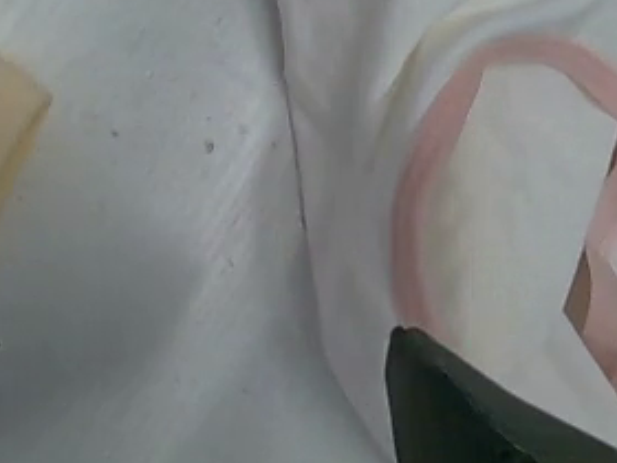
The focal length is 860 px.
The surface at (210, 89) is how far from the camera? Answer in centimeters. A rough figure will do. 20 centimeters
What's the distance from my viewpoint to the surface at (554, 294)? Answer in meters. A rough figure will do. 0.22 meters
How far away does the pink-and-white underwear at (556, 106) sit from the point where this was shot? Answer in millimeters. 224 millimeters
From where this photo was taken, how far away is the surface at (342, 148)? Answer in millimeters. 204 millimeters
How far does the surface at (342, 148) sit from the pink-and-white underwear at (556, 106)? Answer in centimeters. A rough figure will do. 6 centimeters
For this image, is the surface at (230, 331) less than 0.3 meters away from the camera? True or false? True
